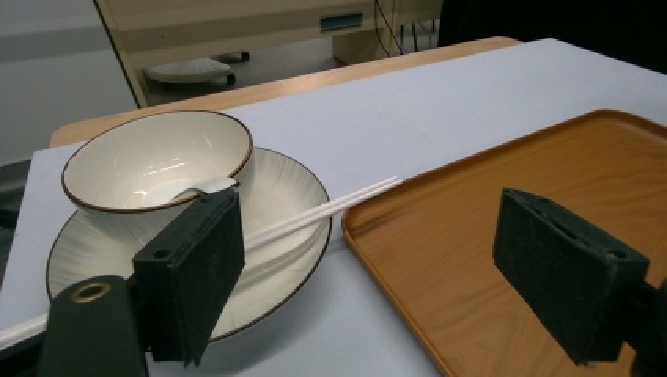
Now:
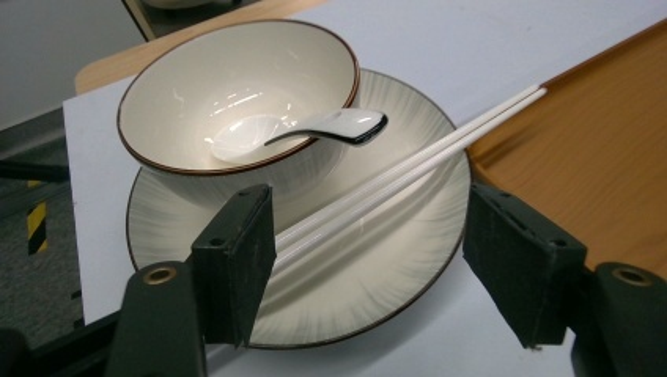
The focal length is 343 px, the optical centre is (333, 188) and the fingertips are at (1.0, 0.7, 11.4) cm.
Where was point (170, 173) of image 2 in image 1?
[99, 212]
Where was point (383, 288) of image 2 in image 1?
[244, 317]
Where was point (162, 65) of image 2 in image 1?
[111, 135]
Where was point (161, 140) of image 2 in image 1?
[98, 190]
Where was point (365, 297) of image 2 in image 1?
[229, 323]
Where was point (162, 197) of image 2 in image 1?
[89, 233]
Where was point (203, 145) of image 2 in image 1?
[135, 196]
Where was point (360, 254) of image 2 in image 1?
[239, 292]
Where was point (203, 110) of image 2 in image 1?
[139, 171]
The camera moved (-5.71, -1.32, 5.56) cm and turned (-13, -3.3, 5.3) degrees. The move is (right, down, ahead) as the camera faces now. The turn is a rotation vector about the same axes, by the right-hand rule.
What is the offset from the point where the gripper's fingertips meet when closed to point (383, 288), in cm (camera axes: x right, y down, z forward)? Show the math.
Match in image 1: (244, 317)
Lens distortion: small
Without the rotation = (244, 317) rotated by (13, 3.3, -5.3) degrees = (277, 239)
Disparity in x = 277 − 383 = -106 px
Pixels from centre = 277 − 333 = -56 px
Depth = (focal length × move right − pixels from centre × move ahead) / disparity = (343 × (-5.71) − (-56) × 5.56) / (-106) = (-1958.53 − (-311.36)) / (-106) = -1647.17 / (-106) = 15.5 cm
Right of the camera = (x − centre x) × depth / focal length = (383 − 333) × 15.5 / 343 = 2.3 cm
Down from the camera = (y − centre y) × depth / focal length = (288 − 188) × 15.5 / 343 = 4.5 cm
Offset = (right, down, depth) − fingertips = (2.3, 4.5, 15.5) − (1.0, 0.7, 11.4) = (1.3, 3.8, 4.1) cm
Between the fingers? no
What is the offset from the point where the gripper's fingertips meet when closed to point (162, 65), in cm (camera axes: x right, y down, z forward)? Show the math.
Match in image 1: (111, 135)
Lens distortion: small
Without the rotation = (111, 135) rotated by (13, 3.3, -5.3) degrees = (119, 76)
Disparity in x = 119 − 162 = -43 px
Pixels from centre = 119 − 333 = -214 px
Depth = (focal length × move right − pixels from centre × move ahead) / disparity = (343 × (-5.71) − (-214) × 5.56) / (-43) = (-1958.53 − (-1189.84)) / (-43) = -768.69 / (-43) = 17.9 cm
Right of the camera = (x − centre x) × depth / focal length = (162 − 333) × 17.9 / 343 = -8.9 cm
Down from the camera = (y − centre y) × depth / focal length = (65 − 188) × 17.9 / 343 = -6.4 cm
Offset = (right, down, depth) − fingertips = (-8.9, -6.4, 17.9) − (1.0, 0.7, 11.4) = (-9.9, -7.1, 6.5) cm
Between the fingers? no
